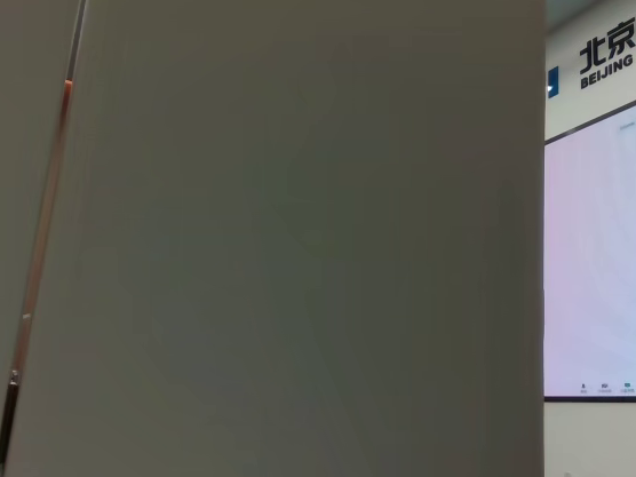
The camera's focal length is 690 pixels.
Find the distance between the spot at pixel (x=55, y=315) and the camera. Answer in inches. 16 inches.
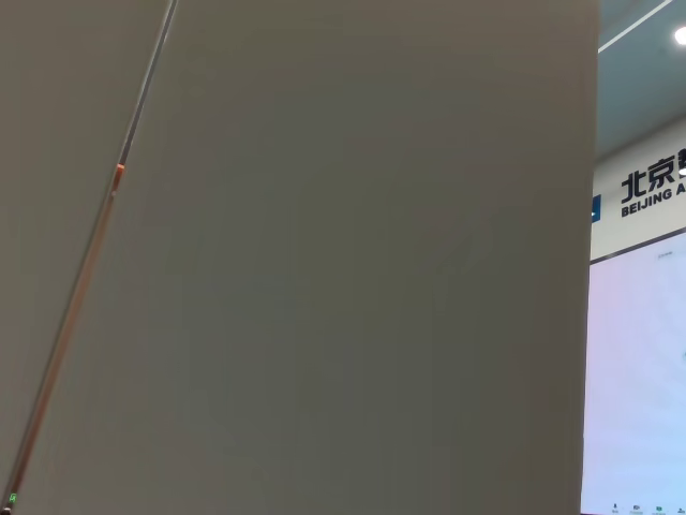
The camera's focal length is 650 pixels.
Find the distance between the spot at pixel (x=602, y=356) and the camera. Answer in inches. 224 inches.
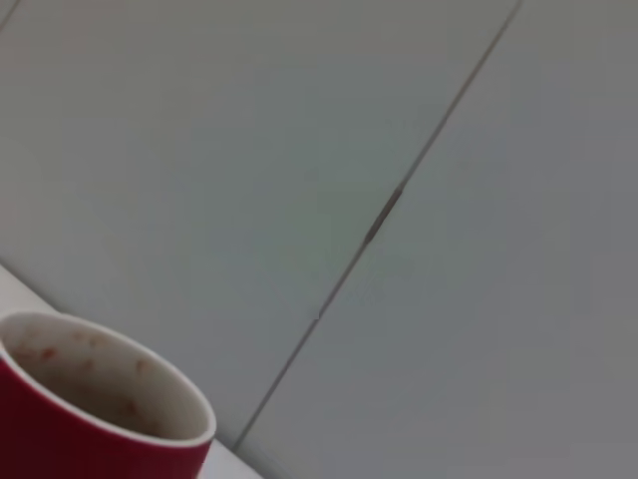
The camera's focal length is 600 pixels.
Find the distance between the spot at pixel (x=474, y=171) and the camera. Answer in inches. 16 inches.
